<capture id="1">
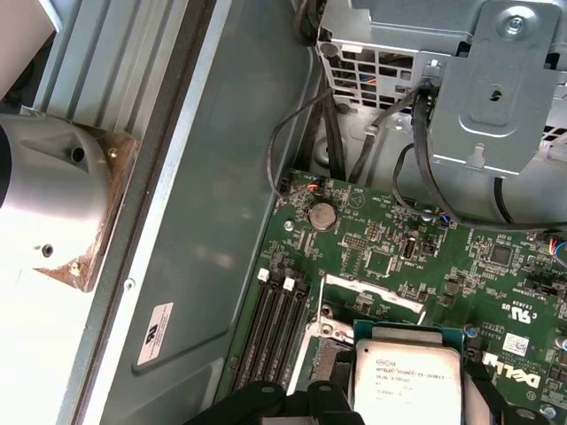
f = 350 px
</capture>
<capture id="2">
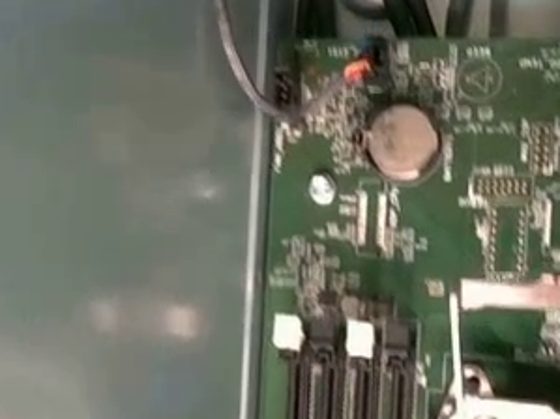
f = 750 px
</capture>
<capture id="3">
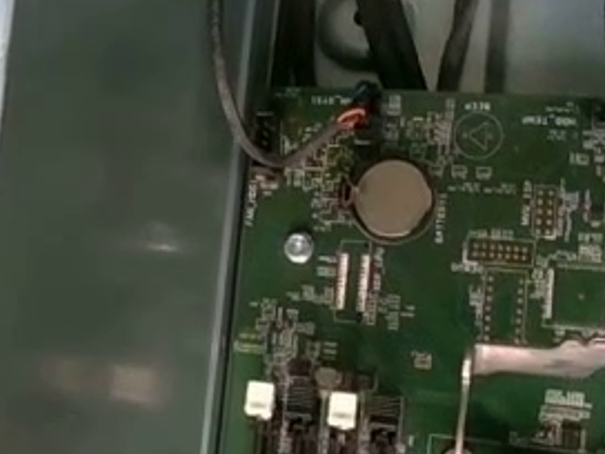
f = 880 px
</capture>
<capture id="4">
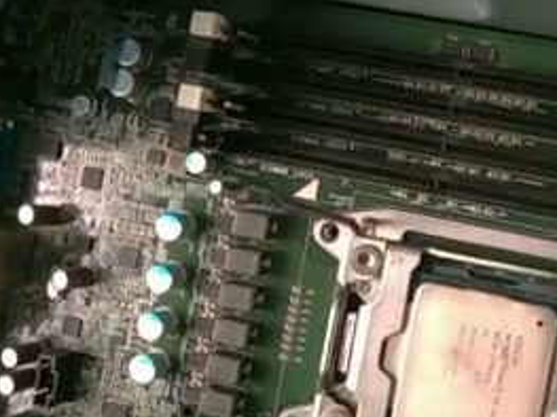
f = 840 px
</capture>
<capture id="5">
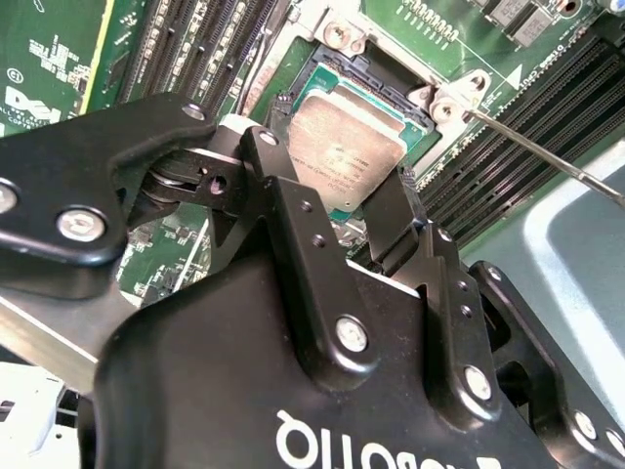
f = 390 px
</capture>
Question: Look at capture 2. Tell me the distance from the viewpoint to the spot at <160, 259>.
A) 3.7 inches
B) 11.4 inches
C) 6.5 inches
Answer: C)

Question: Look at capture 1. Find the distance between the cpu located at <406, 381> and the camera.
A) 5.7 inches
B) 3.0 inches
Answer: A)

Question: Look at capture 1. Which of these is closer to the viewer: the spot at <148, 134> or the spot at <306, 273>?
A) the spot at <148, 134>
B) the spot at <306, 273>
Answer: A)

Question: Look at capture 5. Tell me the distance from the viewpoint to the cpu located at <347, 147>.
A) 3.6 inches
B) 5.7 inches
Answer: B)

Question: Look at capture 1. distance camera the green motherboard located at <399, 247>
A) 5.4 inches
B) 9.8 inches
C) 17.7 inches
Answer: B)

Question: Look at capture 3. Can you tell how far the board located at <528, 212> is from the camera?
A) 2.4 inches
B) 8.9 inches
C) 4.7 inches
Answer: B)

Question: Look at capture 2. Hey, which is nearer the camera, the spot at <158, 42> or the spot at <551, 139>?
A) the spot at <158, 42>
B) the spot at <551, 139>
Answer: A)

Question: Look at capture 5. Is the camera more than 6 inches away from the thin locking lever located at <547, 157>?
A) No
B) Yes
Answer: A)

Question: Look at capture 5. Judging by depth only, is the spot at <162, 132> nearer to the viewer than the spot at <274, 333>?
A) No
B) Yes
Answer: A)

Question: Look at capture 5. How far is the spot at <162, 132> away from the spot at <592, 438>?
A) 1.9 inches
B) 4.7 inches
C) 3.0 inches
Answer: B)

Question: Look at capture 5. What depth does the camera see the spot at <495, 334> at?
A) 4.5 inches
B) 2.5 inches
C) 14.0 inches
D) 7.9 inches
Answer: A)

